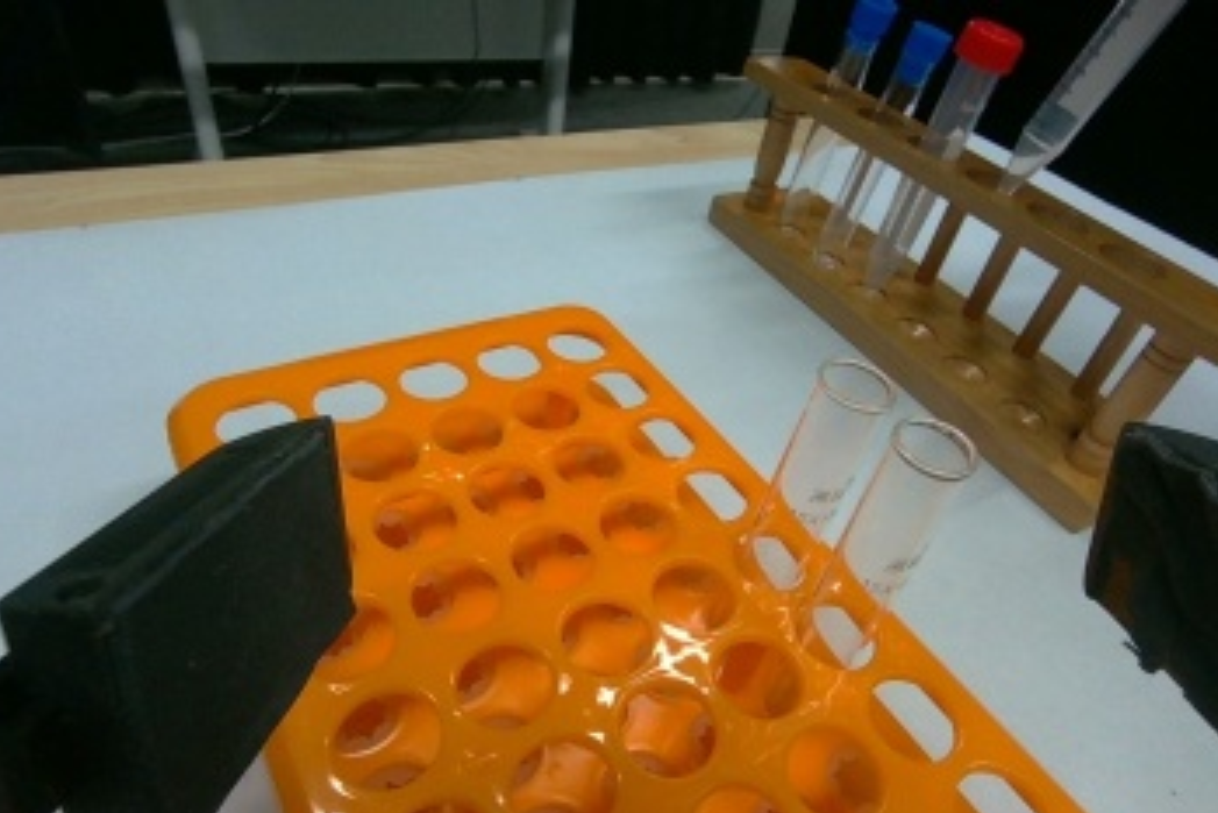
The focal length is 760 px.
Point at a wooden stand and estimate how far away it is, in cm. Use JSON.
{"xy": [1038, 413], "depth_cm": 30.0}
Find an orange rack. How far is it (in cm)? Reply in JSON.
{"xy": [570, 689], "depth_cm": 14.3}
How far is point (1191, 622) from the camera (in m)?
0.072
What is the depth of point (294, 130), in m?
1.792
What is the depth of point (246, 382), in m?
0.191
